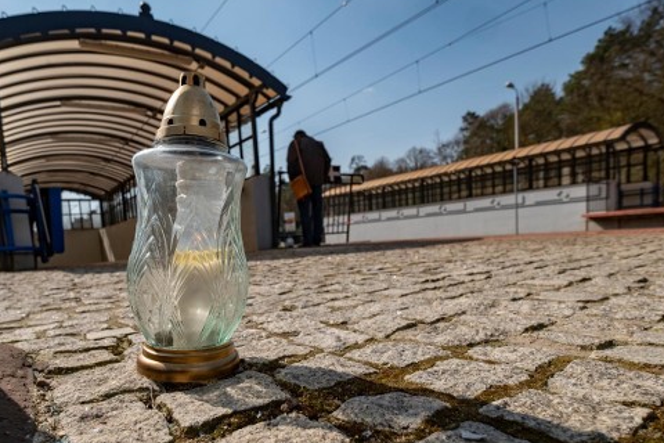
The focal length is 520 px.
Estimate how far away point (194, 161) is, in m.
0.416
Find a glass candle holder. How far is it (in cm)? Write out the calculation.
Location: (188, 245)
Opposite edges: (186, 381), (191, 74)
Apparent size = √((191 − 186)² + (381 − 74)²) = 307 px
Real size ≈ 25.5 cm
Depth = focal length × real size ÷ apparent size = 520 × 25.5 ÷ 307 = 43.2 cm
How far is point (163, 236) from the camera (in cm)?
42.8
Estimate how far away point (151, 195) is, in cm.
43.0
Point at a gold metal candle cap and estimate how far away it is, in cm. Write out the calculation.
Location: (191, 112)
Opposite edges: (184, 72), (195, 136)
Apparent size = √((195 − 184)² + (136 − 72)²) = 65 px
Real size ≈ 5.2 cm
Depth = focal length × real size ÷ apparent size = 520 × 5.2 ÷ 65 = 41.6 cm
